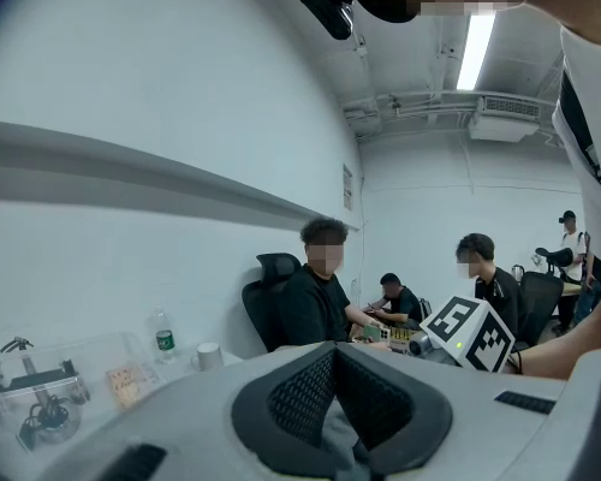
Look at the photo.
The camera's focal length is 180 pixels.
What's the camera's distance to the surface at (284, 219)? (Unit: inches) 53.7
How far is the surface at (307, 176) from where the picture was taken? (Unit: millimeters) 1359
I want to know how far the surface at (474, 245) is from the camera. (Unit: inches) 32.5
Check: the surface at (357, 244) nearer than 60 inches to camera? no
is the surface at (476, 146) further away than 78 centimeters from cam yes
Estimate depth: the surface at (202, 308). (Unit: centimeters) 78.7
